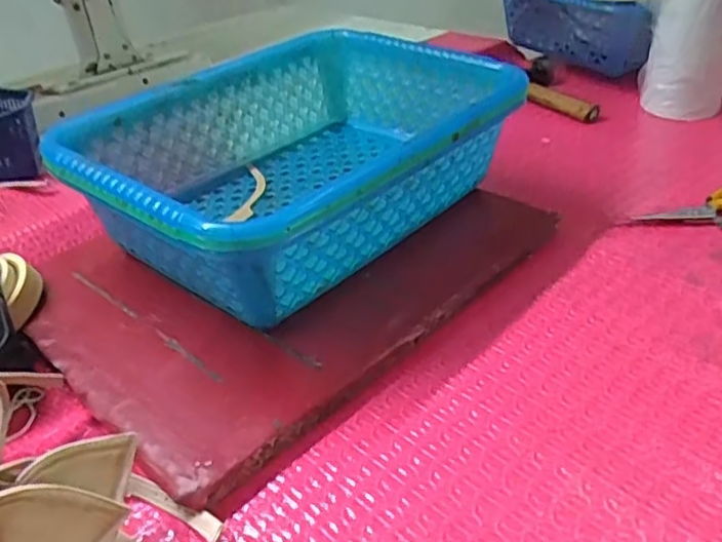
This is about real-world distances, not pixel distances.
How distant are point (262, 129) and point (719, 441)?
0.508 meters

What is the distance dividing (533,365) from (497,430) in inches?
2.69

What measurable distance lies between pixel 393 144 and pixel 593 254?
236 mm

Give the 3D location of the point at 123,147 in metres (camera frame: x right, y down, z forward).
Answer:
(-0.209, -0.109, 0.596)

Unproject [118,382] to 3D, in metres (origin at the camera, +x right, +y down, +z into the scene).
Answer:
(-0.164, 0.075, 0.458)

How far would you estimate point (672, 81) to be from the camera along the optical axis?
2.573ft

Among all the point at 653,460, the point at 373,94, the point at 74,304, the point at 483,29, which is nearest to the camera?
the point at 653,460

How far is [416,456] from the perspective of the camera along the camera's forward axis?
41.6 cm

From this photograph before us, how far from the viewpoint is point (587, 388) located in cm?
45.4

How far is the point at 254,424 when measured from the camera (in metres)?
0.421

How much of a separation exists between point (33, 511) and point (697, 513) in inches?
13.78

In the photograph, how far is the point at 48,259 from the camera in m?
0.602

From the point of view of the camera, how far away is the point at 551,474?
1.298 ft

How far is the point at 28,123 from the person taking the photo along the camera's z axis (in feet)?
2.322

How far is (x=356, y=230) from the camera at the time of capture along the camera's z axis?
506mm

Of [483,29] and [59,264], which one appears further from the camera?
[483,29]

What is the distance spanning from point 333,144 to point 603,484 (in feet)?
1.505

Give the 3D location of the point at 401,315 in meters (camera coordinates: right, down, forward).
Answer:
(0.030, 0.033, 0.506)

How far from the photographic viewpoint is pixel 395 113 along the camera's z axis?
71.4 cm

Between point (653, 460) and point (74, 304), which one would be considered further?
point (74, 304)

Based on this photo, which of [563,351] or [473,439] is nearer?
[473,439]

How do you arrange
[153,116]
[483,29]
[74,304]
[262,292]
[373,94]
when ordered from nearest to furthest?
1. [262,292]
2. [74,304]
3. [153,116]
4. [373,94]
5. [483,29]

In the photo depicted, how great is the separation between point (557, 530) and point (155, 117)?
1.559ft
